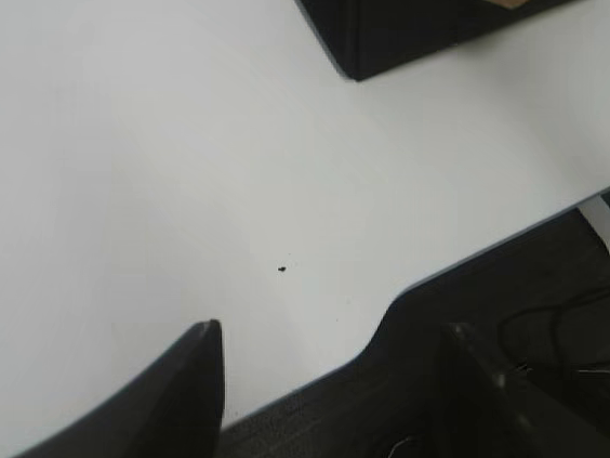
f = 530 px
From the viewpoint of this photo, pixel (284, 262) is 348mm away.
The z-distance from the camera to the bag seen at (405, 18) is 365mm.
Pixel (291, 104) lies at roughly 395mm from the camera.
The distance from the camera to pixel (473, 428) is 95mm.
